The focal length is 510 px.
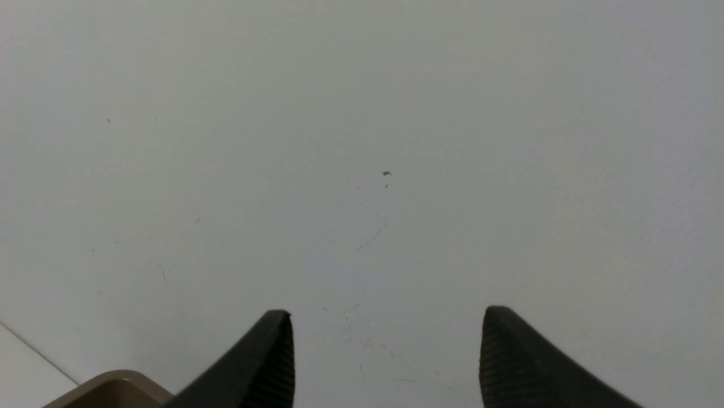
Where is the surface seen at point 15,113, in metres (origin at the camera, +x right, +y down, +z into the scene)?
(-0.360, -0.100, 0.518)

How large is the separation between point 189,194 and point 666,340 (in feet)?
1.129

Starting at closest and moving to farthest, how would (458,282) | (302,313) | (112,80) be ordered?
1. (458,282)
2. (302,313)
3. (112,80)

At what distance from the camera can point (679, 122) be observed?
0.747ft

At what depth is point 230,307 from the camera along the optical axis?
43.4cm

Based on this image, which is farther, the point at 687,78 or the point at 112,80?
the point at 112,80

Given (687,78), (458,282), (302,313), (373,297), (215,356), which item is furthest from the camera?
(215,356)

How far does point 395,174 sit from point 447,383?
0.143 meters

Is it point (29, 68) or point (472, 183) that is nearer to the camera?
point (472, 183)

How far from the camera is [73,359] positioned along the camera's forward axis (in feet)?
2.060

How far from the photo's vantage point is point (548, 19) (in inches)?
9.51

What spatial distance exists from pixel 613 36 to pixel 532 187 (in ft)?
0.262

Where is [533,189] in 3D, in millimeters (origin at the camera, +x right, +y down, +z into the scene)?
(84, -12, 270)

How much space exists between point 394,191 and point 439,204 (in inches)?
1.17

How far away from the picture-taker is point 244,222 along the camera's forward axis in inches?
15.43

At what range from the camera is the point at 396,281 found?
13.16 inches

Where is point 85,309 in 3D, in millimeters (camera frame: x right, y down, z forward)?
(-318, 106, 570)

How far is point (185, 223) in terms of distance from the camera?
430 millimetres

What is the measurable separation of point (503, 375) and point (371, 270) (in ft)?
0.794

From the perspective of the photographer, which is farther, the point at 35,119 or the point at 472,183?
the point at 35,119

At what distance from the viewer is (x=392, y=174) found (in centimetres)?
31.1

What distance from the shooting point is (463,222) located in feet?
0.971

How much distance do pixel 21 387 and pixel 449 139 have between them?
2.055 ft
